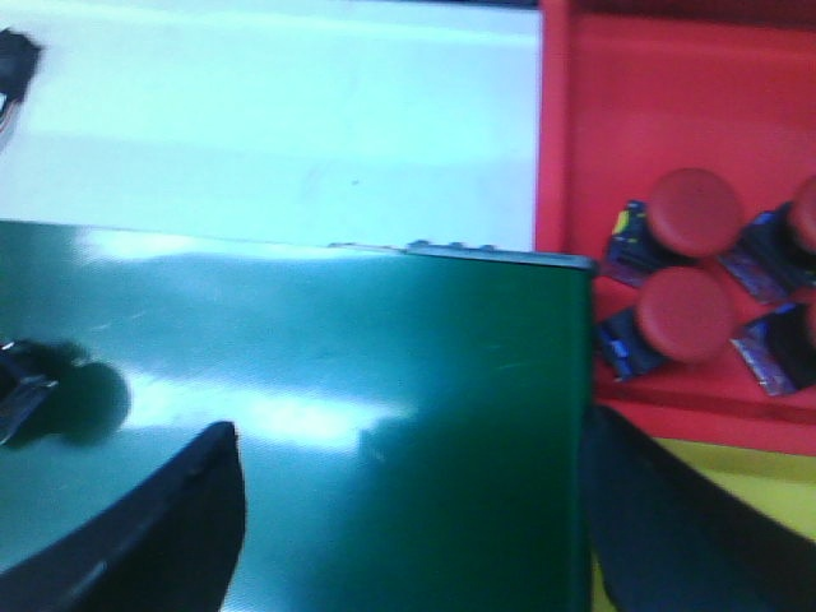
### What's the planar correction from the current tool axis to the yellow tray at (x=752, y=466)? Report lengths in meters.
0.156 meters right, 0.107 meters down

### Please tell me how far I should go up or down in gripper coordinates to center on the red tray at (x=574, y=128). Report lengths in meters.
0.033 meters up

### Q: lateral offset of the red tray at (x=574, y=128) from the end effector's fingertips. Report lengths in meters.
0.089 meters right

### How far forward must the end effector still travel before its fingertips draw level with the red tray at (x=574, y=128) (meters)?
0.259 meters

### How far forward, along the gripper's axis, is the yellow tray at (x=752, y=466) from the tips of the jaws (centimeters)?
14.8 centimeters

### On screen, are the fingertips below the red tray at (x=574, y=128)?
yes

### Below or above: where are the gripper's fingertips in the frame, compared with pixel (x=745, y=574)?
above

